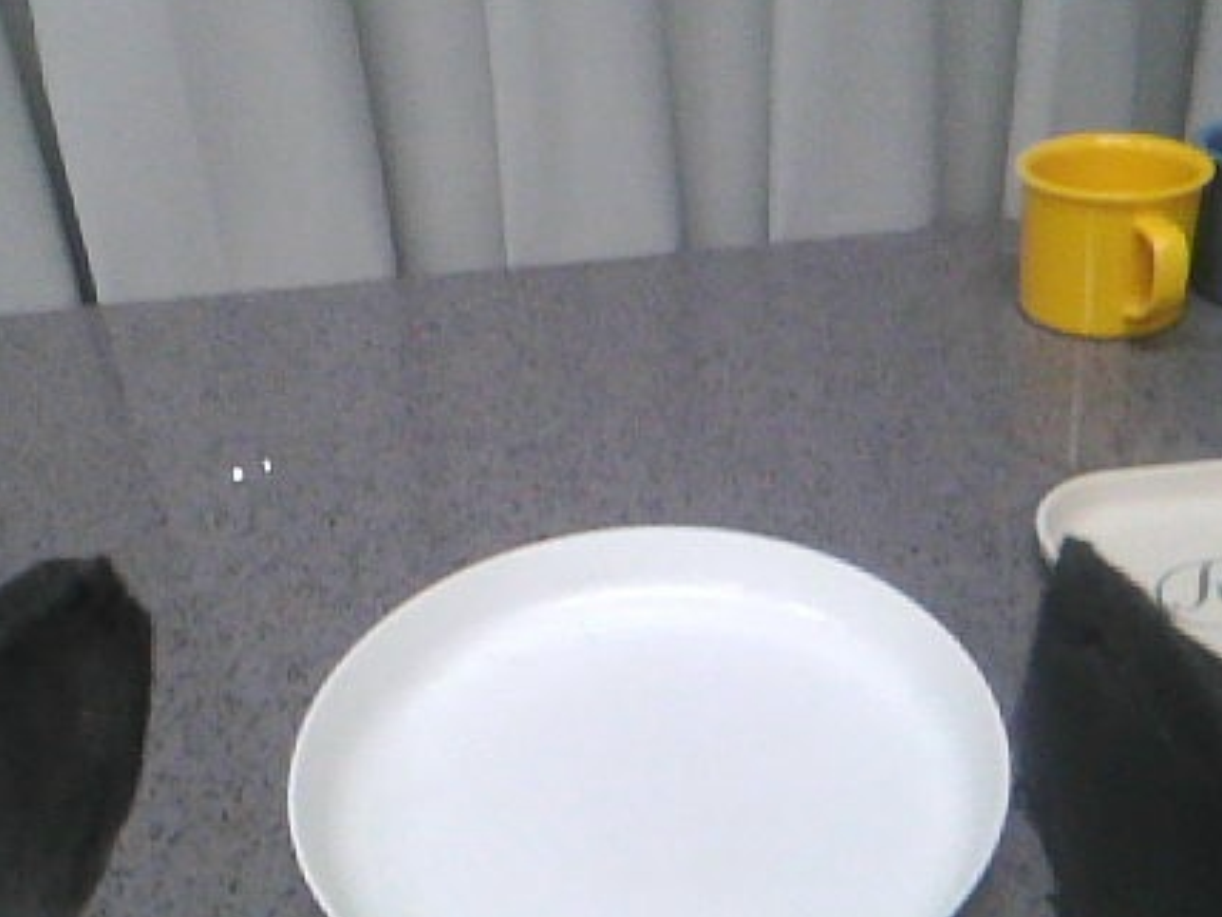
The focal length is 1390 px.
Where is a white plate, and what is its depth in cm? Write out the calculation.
Location: (645, 793)
Endpoints: (289, 794), (1006, 794)
Apparent size = 1006 - 289 = 717 px
Physical size ≈ 18.2 cm
Depth = focal length · physical size / apparent size = 1390 · 18.2 / 717 = 35.3 cm
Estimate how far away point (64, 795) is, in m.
0.094
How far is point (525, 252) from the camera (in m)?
0.714
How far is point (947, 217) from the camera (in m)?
0.733
